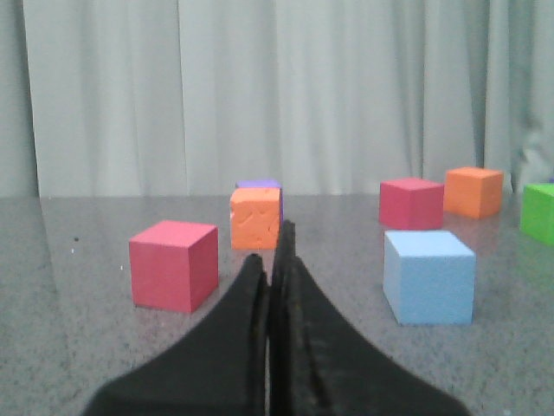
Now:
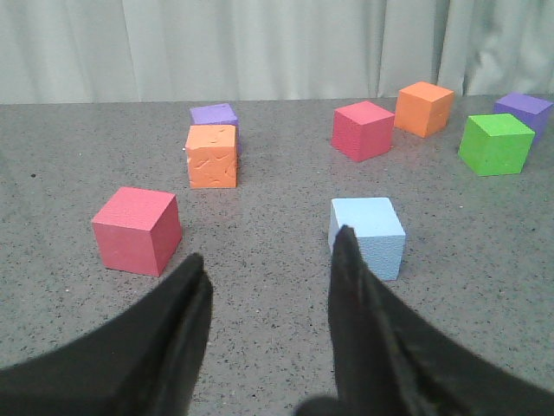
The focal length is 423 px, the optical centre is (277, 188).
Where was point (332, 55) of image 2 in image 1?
[374, 150]
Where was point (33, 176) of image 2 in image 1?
[76, 240]
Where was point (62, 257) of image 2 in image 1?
[90, 296]
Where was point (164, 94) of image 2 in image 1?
[210, 188]
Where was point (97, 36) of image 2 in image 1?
[157, 134]
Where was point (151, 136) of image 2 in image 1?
[195, 215]
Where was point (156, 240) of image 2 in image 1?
[193, 268]
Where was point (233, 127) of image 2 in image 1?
[277, 190]
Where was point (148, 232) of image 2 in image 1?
[187, 251]
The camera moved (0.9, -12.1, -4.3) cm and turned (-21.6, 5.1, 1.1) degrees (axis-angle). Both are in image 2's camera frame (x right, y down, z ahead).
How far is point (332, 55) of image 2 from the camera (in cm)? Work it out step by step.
In image 1: (374, 150)
Lens distortion: small
With the camera's turn undone = (374, 150) rotated by (21.6, -5.1, -1.1) degrees = (341, -25)
Parallax in y = -25 - 55 = -80 px
Pixels from centre = -25 - 188 = -213 px
Depth = (focal length · move down - pixels from centre · move ahead) / parallax = (423 · (-12.1) - (-213) · (-4.3)) / (-80) = (-5118.3 - 915.9) / (-80) = -6034.2 / (-80) = 75.4 cm
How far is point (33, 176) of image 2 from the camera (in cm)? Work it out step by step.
In image 1: (76, 240)
Lens distortion: small
With the camera's turn undone = (76, 240) rotated by (21.6, -5.1, -1.1) degrees = (21, 81)
Parallax in y = 81 - 176 = -95 px
Pixels from centre = 81 - 188 = -107 px
Depth = (focal length · move down - pixels from centre · move ahead) / parallax = (423 · (-12.1) - (-107) · (-4.3)) / (-95) = (-5118.3 - 460.1) / (-95) = -5578.4 / (-95) = 58.7 cm
